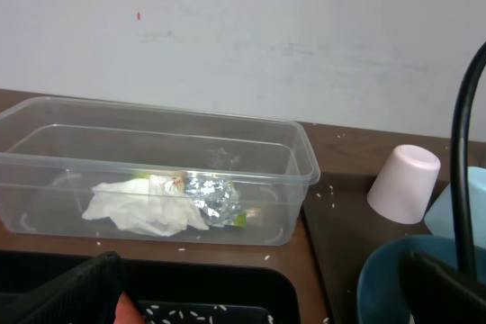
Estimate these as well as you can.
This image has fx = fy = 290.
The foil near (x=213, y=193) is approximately 41 millimeters in width.
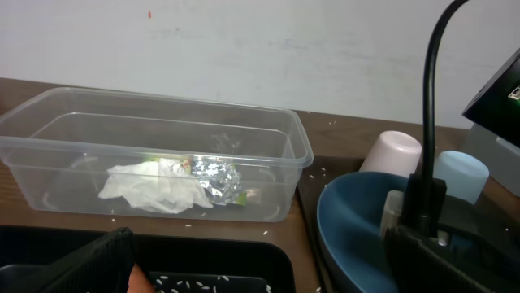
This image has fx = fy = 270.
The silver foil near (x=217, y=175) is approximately 41 millimeters in width.
